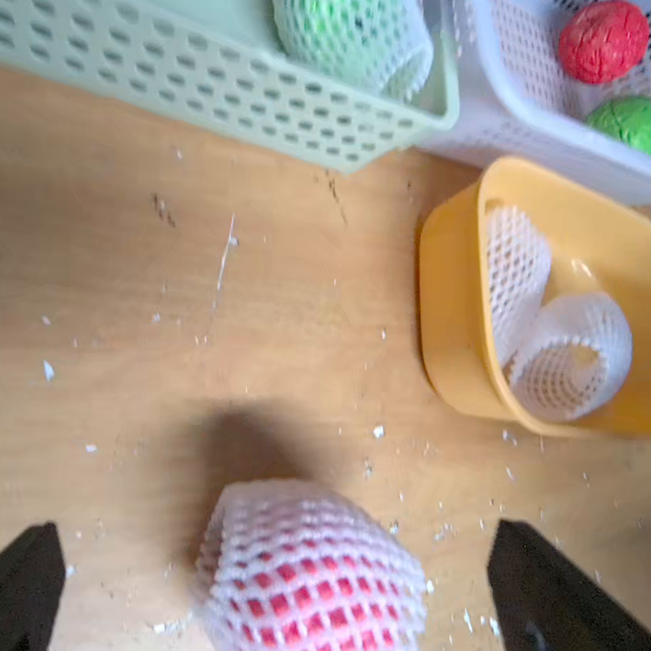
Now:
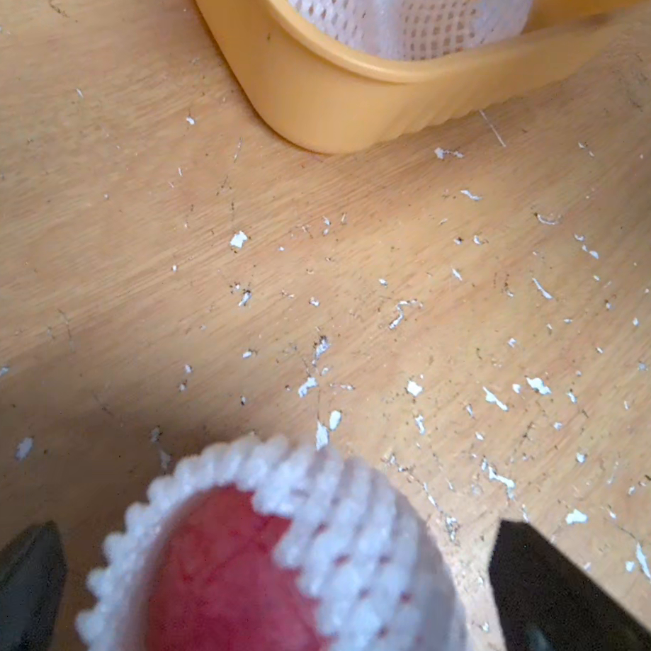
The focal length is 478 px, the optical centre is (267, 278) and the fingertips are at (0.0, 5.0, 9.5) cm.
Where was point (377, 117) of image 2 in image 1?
[491, 412]
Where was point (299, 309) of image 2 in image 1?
[391, 497]
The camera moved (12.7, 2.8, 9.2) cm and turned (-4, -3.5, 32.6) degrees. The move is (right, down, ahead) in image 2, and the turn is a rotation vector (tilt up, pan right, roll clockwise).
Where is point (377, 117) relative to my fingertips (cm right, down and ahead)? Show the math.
Same point in image 1: (491, 412)
Lens distortion: small
With the camera's turn undone = (491, 412) rotated by (4, 3.5, -32.6) degrees = (554, 230)
Shift in x = 554 - 377 = 177 px
Pixels from centre = 554 - 267 = 287 px
Depth = (focal length · move right - pixels from centre · move ahead) / shift = (478 · 12.7 - 287 · 9.2) / 177 = (6070.6 - 2640.4) / 177 = 3430.2 / 177 = 19.4 cm
Right of the camera ≈ 4.5 cm
Down from the camera ≈ -6.1 cm
Offset = (right, down, depth) - fingertips = (4.5, -6.1, 19.4) - (0.0, 5.0, 9.5) = (4.5, -11.1, 9.9) cm
Would closing now pinch that exact spot? no
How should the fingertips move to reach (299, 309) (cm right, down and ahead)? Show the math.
Same point in image 1: (391, 497)
Lens distortion: small
With the camera's turn undone = (391, 497) rotated by (4, 3.5, -32.6) degrees = (508, 356)
Shift in x = 508 - 299 = 209 px
Pixels from centre = 508 - 267 = 241 px
Depth = (focal length · move right - pixels from centre · move ahead) / shift = (478 · 12.7 - 241 · 9.2) / 209 = (6070.6 - 2217.2) / 209 = 3853.4 / 209 = 18.4 cm
Right of the camera = (x - centre x) · depth / focal length = (299 - 267) · 18.4 / 478 = 1.2 cm
Down from the camera = (y - centre y) · depth / focal length = (309 - 278) · 18.4 / 478 = 1.2 cm
Offset = (right, down, depth) - fingertips = (1.2, 1.2, 18.4) - (0.0, 5.0, 9.5) = (1.2, -3.8, 8.9) cm
Would closing now pinch that exact spot? no
